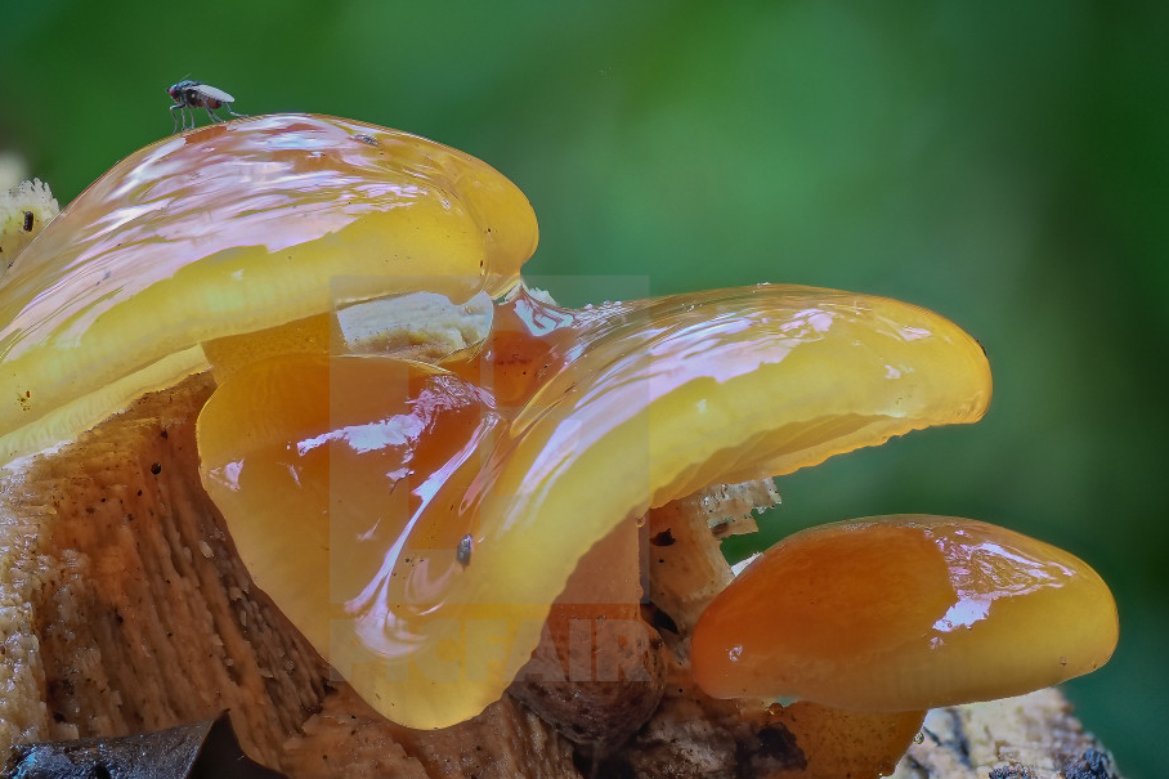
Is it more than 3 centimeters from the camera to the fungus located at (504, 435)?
yep
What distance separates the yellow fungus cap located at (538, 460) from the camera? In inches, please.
2.0
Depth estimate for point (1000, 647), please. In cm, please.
5.5
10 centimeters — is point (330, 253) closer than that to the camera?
yep
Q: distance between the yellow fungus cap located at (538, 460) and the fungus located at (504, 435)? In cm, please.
0.7
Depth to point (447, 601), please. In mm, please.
52
